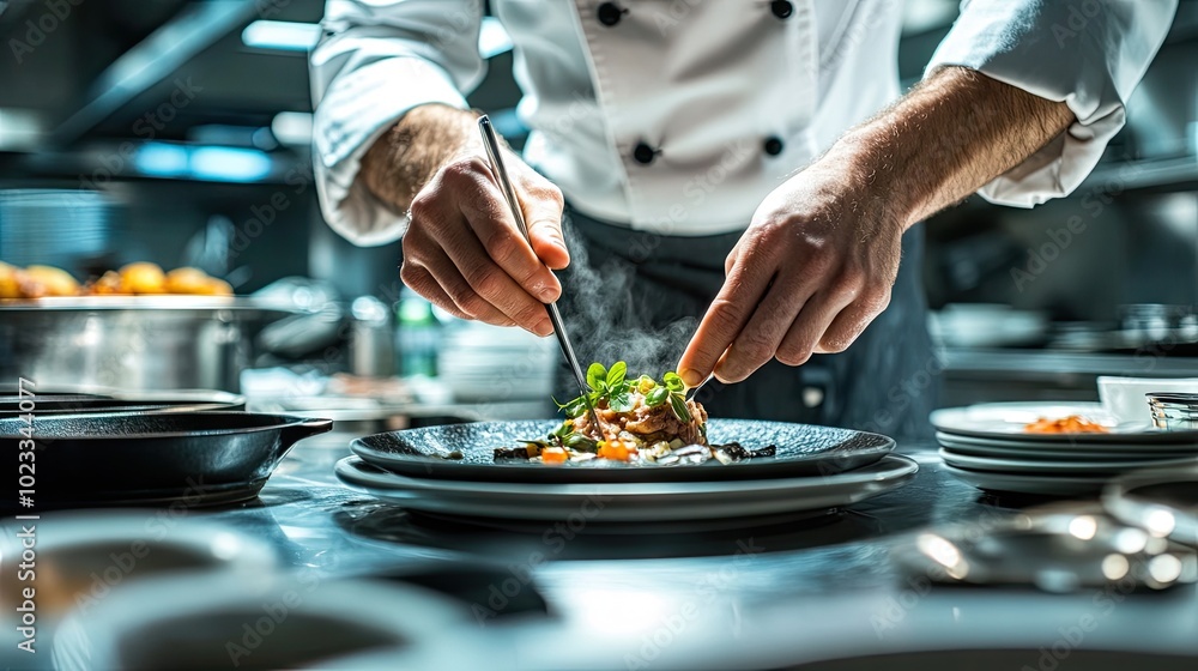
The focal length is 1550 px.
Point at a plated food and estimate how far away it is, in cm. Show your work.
Location: (631, 425)
Opposite edges: (495, 449), (775, 447)
Size in pixels = sqrt((775 - 495)**2 + (449 - 447)**2) = 280 px
Real size ~ 15.2 cm
Distance from the camera = focal length * real size / size in pixels = 1550 * 15.2 / 280 = 84.1 cm
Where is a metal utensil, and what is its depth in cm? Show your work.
Location: (524, 231)
Opposite edges: (480, 116), (598, 425)
Size in pixels = sqrt((598 - 480)**2 + (425 - 116)**2) = 331 px
Real size ~ 17.9 cm
Distance from the camera = focal length * real size / size in pixels = 1550 * 17.9 / 331 = 83.8 cm
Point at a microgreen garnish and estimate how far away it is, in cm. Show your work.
Location: (624, 392)
Opposite edges: (554, 400), (685, 391)
Size in pixels = sqrt((685 - 554)**2 + (400 - 391)**2) = 131 px
Real size ~ 7.5 cm
Distance from the camera = focal length * real size / size in pixels = 1550 * 7.5 / 131 = 88.7 cm
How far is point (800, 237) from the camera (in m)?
0.80
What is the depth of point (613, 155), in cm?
123.5
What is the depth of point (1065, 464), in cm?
73.9
